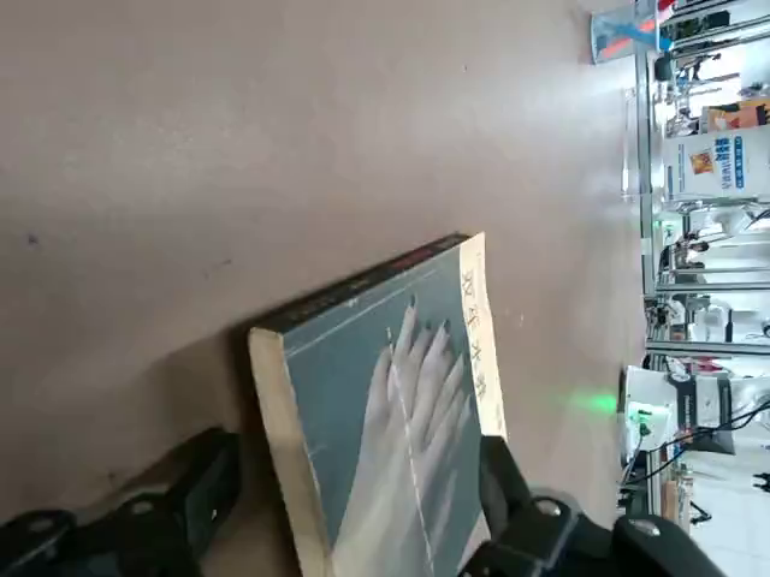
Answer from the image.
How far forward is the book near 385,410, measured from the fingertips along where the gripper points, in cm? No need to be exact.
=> Approximately 3 centimetres
